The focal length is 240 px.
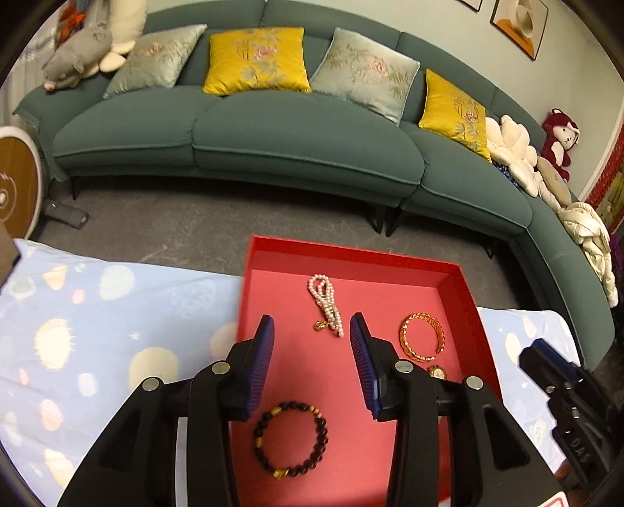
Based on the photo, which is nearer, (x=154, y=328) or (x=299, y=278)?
(x=154, y=328)

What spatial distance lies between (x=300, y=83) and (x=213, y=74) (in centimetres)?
34.6

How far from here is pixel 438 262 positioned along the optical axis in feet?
0.819

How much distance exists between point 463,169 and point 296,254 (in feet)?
2.634

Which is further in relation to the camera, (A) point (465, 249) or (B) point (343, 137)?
(A) point (465, 249)

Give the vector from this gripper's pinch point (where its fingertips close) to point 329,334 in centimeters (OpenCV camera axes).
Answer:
(1.5, 3.3, 9.0)

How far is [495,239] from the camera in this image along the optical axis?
1.020 m

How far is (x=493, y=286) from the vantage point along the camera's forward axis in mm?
942

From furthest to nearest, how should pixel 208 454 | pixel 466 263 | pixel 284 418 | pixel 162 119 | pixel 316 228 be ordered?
pixel 466 263 > pixel 316 228 > pixel 162 119 > pixel 284 418 > pixel 208 454

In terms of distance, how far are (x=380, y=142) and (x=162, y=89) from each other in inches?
33.38

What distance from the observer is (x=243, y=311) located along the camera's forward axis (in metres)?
0.174

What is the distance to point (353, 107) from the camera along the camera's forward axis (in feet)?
2.533

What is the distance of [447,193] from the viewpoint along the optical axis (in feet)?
2.258

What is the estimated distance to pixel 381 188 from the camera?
0.697m

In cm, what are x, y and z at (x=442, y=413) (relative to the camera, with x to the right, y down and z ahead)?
(4.5, 5.3, 6.4)

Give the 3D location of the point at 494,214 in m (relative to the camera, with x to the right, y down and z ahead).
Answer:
(0.702, -0.184, 0.734)

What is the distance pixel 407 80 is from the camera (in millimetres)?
779

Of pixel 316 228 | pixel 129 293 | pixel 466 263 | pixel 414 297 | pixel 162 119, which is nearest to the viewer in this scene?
pixel 129 293

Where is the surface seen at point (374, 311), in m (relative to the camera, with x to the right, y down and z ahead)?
(0.065, 0.052, 0.247)

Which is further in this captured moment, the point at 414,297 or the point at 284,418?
the point at 414,297

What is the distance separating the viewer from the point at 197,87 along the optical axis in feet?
2.328

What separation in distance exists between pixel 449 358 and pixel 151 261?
2.592 ft

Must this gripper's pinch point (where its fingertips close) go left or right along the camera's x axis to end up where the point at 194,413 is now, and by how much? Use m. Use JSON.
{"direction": "left", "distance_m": 0.034}

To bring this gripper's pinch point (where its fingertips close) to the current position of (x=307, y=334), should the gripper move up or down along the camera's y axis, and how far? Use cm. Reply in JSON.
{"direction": "down", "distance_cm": 3.1}

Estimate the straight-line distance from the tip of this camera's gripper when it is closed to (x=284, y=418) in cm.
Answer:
9.6

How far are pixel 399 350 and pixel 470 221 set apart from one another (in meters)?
0.813

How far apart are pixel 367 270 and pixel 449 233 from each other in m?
1.077
